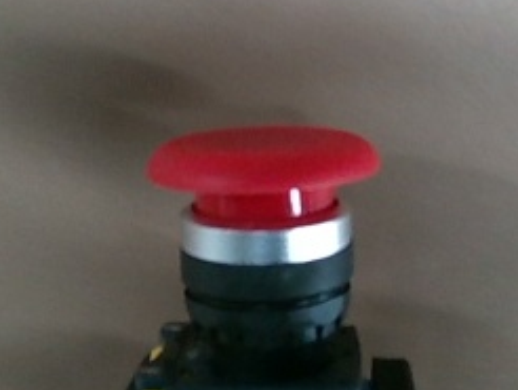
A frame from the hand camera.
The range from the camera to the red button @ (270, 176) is 5 in.
